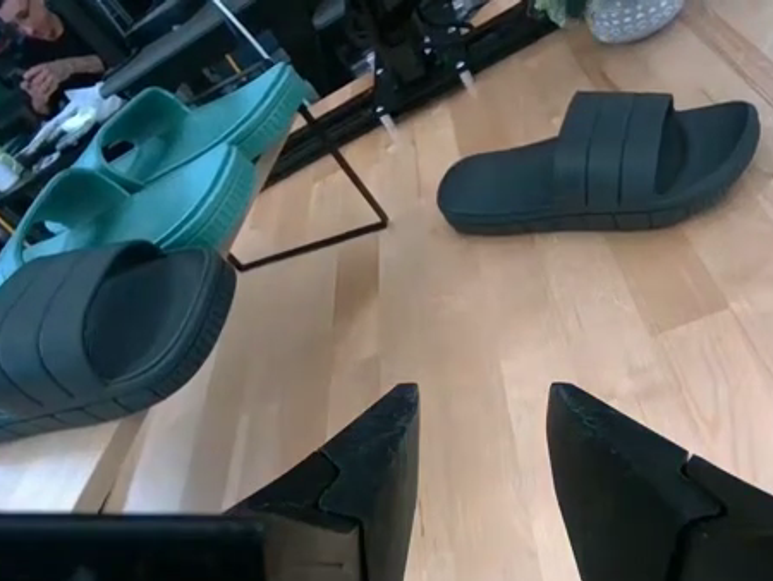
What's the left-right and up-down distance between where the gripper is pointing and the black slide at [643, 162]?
Right: 12.5 centimeters / up: 2.6 centimeters
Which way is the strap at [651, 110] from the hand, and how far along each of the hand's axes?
Right: 13.6 centimeters / up: 5.8 centimeters / forward: 30.0 centimeters
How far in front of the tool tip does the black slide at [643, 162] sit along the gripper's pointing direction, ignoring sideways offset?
27.4 centimeters
